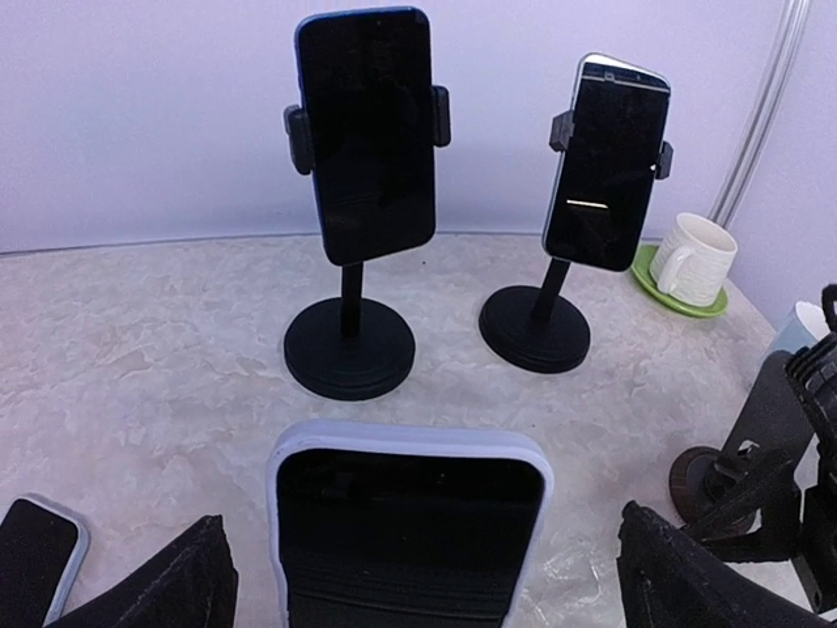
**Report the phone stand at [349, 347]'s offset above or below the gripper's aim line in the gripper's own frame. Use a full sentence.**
For the arm to point straight at the phone stand at [349, 347], its up/down shift in the gripper frame is 10.3 cm down.

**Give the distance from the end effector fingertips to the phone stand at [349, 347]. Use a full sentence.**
Measured from the fingertips, the phone stand at [349, 347] is 29.1 cm away.

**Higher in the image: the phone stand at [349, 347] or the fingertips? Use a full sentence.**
The phone stand at [349, 347] is higher in the image.

